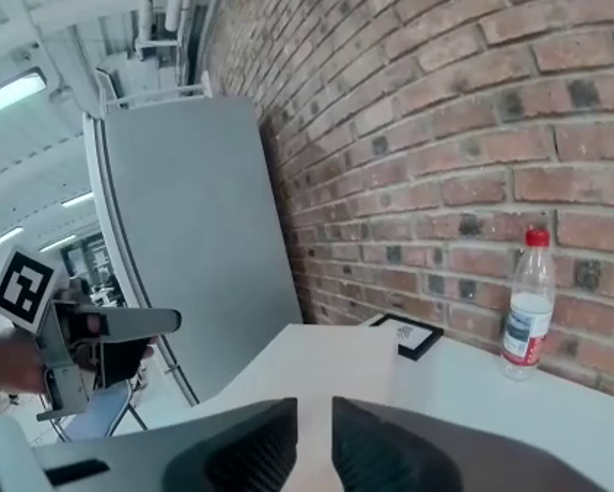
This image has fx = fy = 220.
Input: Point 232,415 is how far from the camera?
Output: Around 75 mm
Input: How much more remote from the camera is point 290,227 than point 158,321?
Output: Around 711 mm
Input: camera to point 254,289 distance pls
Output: Around 749 mm
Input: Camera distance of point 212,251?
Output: Around 682 mm
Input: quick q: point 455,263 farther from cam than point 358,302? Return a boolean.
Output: False
